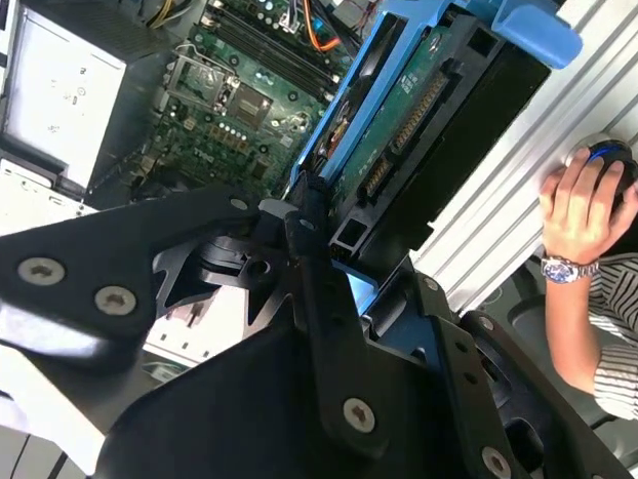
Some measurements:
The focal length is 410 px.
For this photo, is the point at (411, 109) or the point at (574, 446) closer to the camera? The point at (574, 446), it seems.
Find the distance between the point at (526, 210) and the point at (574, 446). It's about 0.541 meters.
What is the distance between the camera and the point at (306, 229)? The depth is 0.113 meters.
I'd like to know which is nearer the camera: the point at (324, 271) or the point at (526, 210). The point at (324, 271), I think.
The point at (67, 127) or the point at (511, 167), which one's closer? The point at (67, 127) is nearer.
